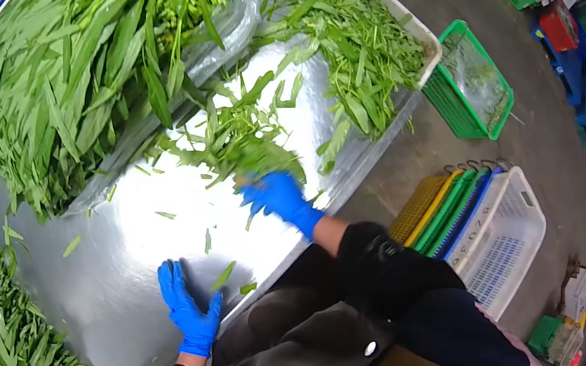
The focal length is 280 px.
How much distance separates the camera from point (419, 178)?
4.656 ft

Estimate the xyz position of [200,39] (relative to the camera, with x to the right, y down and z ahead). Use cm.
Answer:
(-13.6, -21.3, 36.0)

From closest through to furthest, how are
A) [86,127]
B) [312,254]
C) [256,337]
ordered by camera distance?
[86,127]
[256,337]
[312,254]

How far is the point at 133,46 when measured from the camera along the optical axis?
27.7cm

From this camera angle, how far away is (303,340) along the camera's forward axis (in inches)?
10.58

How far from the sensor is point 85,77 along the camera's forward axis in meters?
0.255

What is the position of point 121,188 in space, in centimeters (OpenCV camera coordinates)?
(-33.2, 1.5, 47.1)

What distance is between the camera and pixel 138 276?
0.476 metres

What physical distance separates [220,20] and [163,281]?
45.8 centimetres

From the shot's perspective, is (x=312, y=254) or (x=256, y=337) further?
(x=312, y=254)

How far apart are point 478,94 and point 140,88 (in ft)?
5.010

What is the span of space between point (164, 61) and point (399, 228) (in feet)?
3.969

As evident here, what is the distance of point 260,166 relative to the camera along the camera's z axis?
44.8 cm

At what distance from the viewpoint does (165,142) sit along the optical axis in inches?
18.78

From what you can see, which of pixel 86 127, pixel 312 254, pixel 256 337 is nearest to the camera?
pixel 86 127

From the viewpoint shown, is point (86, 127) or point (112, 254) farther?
point (112, 254)

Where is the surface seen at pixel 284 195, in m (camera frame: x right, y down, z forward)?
(-0.013, 0.021, 0.449)

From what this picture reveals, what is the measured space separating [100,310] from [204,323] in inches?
10.55

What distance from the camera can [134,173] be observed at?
1.554 ft

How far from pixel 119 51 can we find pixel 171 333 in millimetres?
541

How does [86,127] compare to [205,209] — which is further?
[205,209]

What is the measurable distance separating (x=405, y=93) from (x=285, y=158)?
305 millimetres

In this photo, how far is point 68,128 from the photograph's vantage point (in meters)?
0.273
